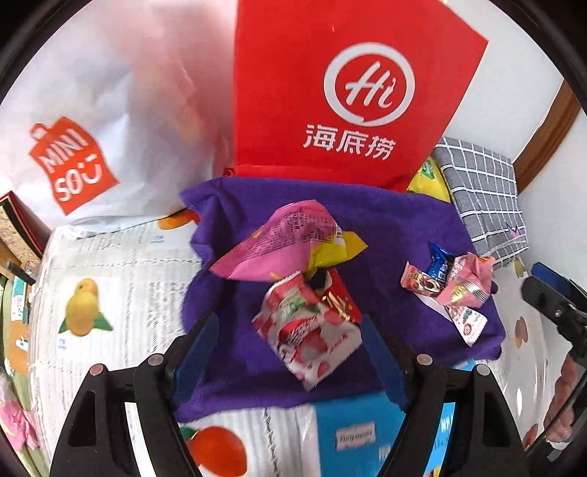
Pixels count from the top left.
(1) Okay, the spot at (327, 430) versus the spot at (254, 437): which one's closer to the camera?
Solution: spot at (327, 430)
(2) Give the depth of the spot at (193, 196) relative to the camera. Give it in centimeters. Just the number.
Solution: 19.9
(3) Looking at this photo, would you say the spot at (178, 203) is nearer to the camera than the spot at (180, 328)?
Solution: no
(4) What is the distance between the camera and the spot at (98, 281)? Give it in centimeters. Just the number.
Solution: 17.4
(5) Distance from camera to the spot at (241, 335): does it exceed 10 centimetres?
Solution: yes
